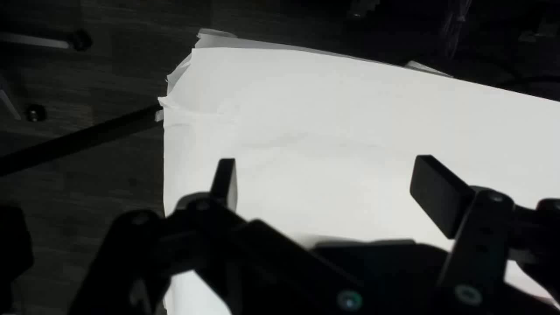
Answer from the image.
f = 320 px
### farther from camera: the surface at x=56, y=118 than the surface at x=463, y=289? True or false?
True.

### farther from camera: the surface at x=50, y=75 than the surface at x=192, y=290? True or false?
True.

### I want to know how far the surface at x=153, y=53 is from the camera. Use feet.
4.0 ft.

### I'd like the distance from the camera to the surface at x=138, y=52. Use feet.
4.0 ft.

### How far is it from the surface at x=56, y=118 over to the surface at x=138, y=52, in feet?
1.6 ft.

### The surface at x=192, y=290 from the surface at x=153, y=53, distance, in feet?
3.3 ft.

